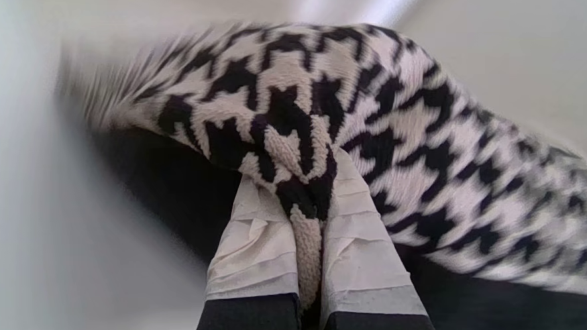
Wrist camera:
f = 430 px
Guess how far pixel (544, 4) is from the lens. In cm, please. 65.7 cm
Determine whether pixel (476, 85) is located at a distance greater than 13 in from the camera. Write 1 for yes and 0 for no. 1
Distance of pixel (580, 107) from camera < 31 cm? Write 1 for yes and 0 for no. 0
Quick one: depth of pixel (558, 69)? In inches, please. 24.8 in
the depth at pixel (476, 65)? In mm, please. 735 mm
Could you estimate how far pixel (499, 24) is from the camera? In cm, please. 71.2 cm
